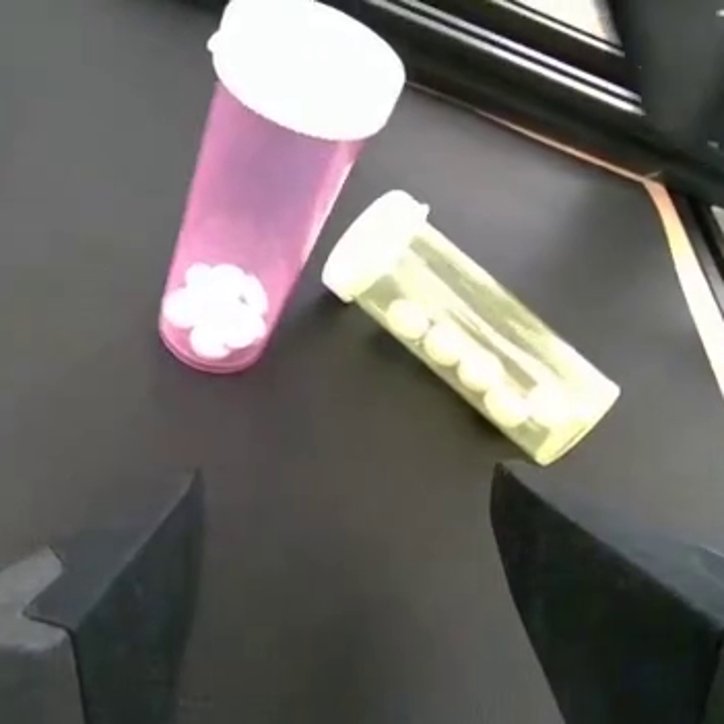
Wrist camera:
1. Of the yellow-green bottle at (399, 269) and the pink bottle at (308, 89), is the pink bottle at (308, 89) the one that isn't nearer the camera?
No
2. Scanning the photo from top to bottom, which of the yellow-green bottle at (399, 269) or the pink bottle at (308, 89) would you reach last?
The yellow-green bottle
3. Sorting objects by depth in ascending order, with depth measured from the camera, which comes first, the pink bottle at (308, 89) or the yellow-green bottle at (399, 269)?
The pink bottle
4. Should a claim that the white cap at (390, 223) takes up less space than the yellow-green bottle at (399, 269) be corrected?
No
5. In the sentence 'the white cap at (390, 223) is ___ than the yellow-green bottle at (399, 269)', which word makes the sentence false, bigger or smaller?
Bigger
